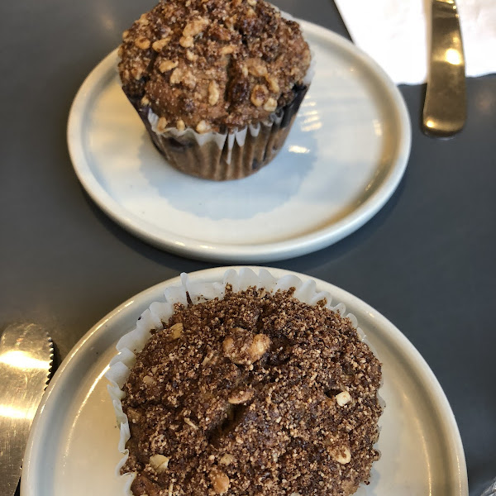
What's the range from the camera to the crumb-topped muffin at (253, 401)?
233 millimetres.

i need the depth for the white ceramic plate at (269, 200)
332 millimetres.

How much is the distance from the white ceramic plate at (269, 200) to the crumb-topped muffin at (253, 401)?
122 millimetres.

Looking at this photo, would you say the spot at pixel (295, 353) is nearer to the camera than the spot at pixel (60, 299)?
Yes.

Tell me how far into the scene the spot at pixel (128, 360) sits, measured from the camera.
262 millimetres.

the camera and the white paper muffin liner at (202, 295) less than 500 millimetres apart?
Yes.

